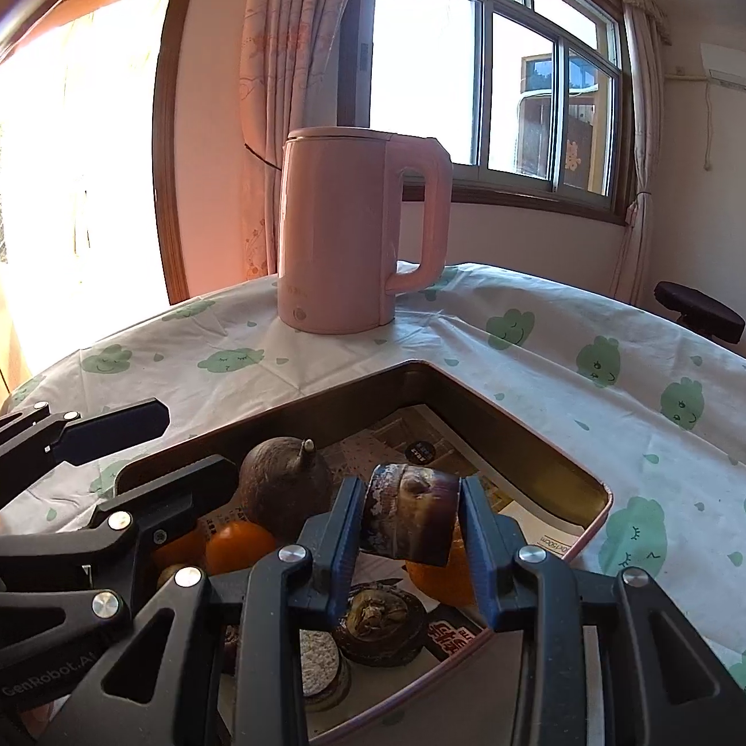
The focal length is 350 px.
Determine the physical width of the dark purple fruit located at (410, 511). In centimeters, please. 3 centimeters
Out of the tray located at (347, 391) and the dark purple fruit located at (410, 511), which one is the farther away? the tray
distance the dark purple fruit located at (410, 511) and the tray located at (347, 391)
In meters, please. 0.11 meters
